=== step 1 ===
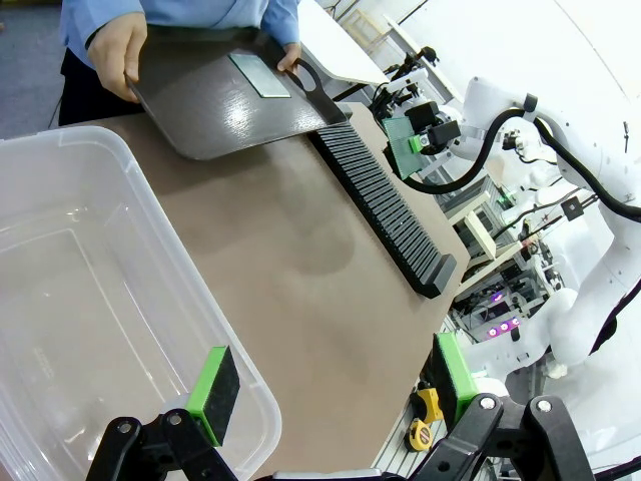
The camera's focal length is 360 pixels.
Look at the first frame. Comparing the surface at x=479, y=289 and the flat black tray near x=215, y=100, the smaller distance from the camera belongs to the flat black tray near x=215, y=100.
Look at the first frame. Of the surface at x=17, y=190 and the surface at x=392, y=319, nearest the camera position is the surface at x=17, y=190.
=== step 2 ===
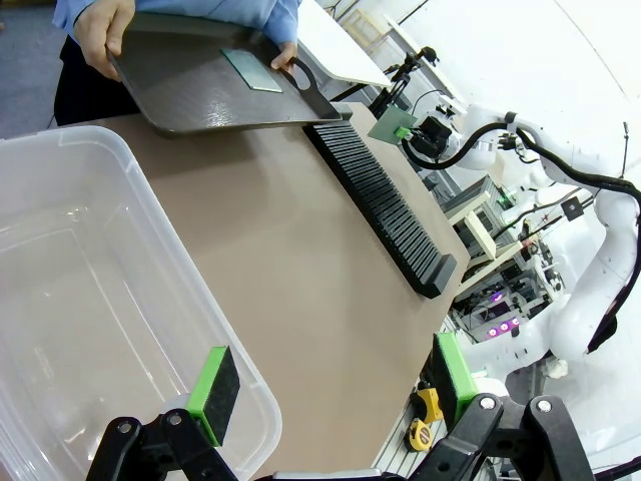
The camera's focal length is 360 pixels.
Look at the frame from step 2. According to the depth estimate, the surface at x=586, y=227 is 212.1 cm from the camera.
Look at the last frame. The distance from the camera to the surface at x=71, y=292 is 29.3 cm.
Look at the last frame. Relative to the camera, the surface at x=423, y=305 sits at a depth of 73.6 cm.
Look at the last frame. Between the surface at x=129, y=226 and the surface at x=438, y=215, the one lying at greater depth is the surface at x=438, y=215.
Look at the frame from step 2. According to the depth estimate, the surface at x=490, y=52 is 313.8 cm from the camera.
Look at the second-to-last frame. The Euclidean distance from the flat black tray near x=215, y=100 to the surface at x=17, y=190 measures 32.1 cm.
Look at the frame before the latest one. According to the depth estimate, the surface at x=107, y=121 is 41.3 cm from the camera.
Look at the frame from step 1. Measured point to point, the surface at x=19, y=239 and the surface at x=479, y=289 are 308.3 cm apart.
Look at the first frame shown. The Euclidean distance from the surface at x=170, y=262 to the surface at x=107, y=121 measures 26.8 cm.
